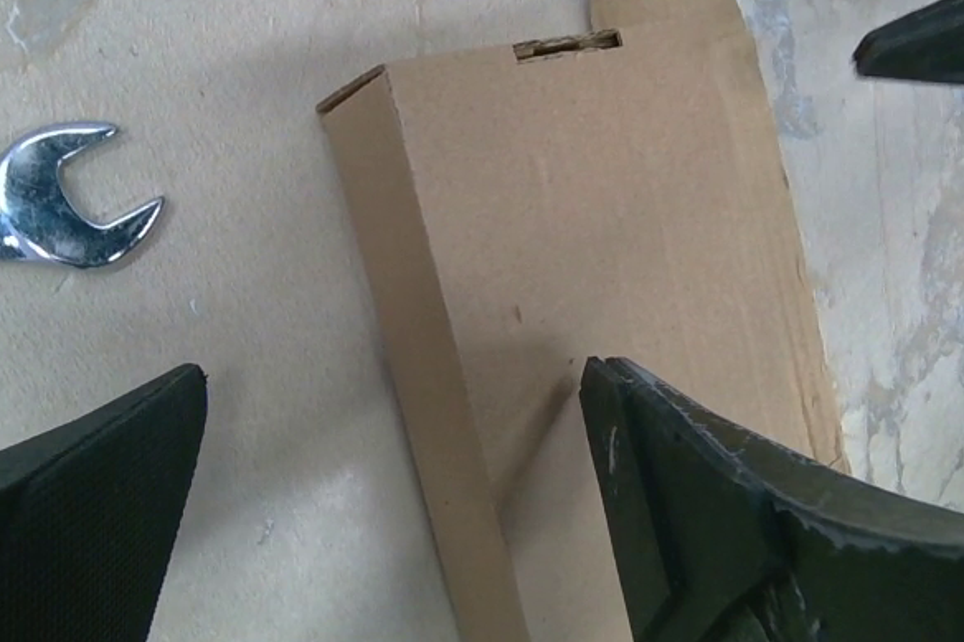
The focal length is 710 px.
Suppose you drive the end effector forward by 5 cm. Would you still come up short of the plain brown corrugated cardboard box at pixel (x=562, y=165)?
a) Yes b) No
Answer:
b)
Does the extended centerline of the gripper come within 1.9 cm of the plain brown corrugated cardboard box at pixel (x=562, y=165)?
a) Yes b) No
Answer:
b)
